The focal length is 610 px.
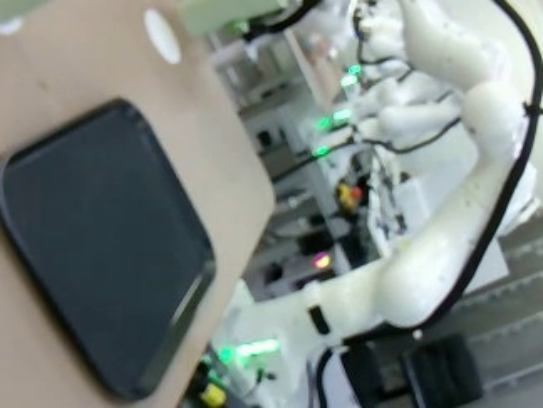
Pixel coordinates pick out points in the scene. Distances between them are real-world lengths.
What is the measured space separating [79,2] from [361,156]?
208.7 cm

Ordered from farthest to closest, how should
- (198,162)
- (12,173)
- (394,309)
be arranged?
(394,309), (198,162), (12,173)

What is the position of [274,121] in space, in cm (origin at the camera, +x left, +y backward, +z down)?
(-1.3, -265.5, -35.6)

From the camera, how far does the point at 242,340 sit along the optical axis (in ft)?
3.63

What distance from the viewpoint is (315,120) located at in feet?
8.97

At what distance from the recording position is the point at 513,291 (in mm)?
4489

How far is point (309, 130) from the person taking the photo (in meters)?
2.72

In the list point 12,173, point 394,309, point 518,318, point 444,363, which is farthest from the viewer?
point 518,318

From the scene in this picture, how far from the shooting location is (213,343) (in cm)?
105.7

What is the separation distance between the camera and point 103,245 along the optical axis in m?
0.60

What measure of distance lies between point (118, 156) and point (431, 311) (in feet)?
1.91

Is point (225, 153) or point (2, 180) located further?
point (225, 153)

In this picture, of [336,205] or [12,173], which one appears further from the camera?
[336,205]

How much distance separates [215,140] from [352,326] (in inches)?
16.03

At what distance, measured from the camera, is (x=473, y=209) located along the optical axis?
0.98 meters

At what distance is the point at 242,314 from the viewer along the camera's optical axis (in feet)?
3.74

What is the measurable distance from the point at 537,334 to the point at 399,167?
6.671 feet

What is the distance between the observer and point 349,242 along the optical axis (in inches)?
108.24

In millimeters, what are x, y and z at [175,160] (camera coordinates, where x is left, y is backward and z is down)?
(133, -847, -61)

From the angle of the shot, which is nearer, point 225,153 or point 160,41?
point 160,41

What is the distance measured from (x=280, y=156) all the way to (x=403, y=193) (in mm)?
571

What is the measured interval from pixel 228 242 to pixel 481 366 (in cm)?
351.8

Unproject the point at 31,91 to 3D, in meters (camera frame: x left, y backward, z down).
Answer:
(0.241, -0.583, -0.116)
